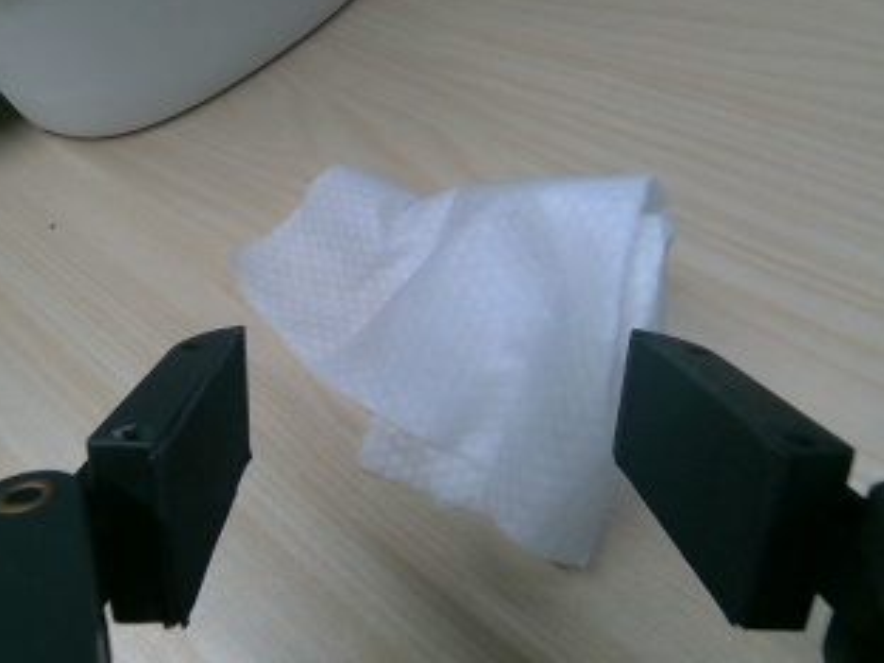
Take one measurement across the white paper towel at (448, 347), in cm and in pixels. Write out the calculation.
Actual size ≈ 8.3 cm
Endpoints: (443, 501), (455, 189)
Size in pixels = sqrt((455 - 443)^2 + (501 - 189)^2) = 312 px
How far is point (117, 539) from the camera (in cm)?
6.8
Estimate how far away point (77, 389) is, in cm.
16.9
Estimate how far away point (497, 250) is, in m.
0.15
